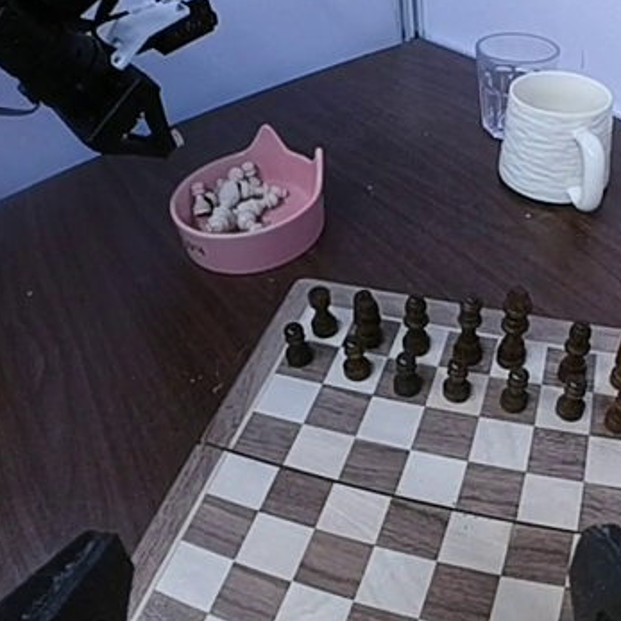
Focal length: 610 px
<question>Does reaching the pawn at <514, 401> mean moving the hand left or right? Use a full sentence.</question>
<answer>The lateral correction needed for the pawn at <514, 401> is to the right.</answer>
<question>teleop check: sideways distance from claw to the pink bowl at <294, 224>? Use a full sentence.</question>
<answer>To line the gripper up with the pink bowl at <294, 224>, it needs to move 1.5 inches to the left.</answer>
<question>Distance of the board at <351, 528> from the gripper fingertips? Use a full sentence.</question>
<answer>The distance separating the board at <351, 528> from the fingertips is 7.8 inches.</answer>
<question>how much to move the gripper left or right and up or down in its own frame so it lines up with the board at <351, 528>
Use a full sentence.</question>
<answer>The in-plane displacement from the gripper axis to the board at <351, 528> amounts to 0.1 inches to the right and 5.8 inches down.</answer>
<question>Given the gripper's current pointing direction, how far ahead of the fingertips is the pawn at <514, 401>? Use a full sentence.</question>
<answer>Looking down the gripper's axis, the fingertips are behind the pawn at <514, 401> by 7.5 inches.</answer>
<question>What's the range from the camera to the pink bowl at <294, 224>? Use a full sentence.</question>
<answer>From the viewpoint of this photo, the pink bowl at <294, 224> is 18.1 inches away.</answer>
